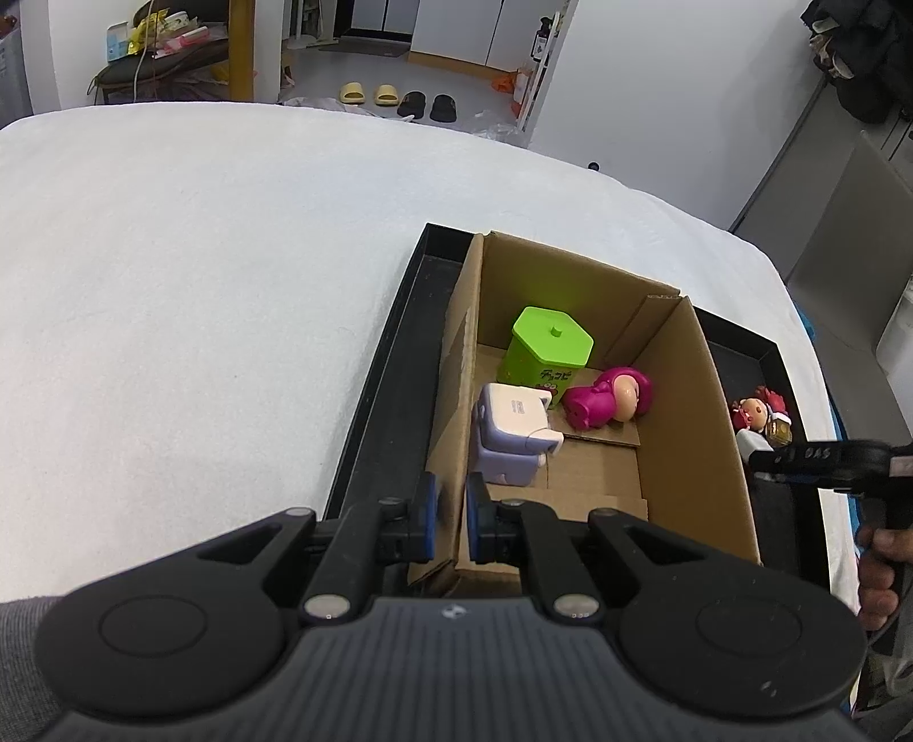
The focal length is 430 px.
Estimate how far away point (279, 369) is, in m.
0.28
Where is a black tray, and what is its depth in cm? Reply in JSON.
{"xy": [787, 513], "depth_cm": 29.2}
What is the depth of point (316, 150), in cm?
45.6
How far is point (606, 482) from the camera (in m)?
0.27
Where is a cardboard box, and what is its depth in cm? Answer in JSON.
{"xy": [677, 459], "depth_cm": 23.6}
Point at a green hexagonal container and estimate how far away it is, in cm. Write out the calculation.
Pixel: (549, 346)
Opposite edges: (512, 339), (578, 368)
Span in the image = √((578 − 512)² + (368 − 339)²) = 72 px
Actual span ≈ 4.5 cm
Distance = focal length × actual span / span in the image = 430 × 4.5 / 72 = 26.9 cm
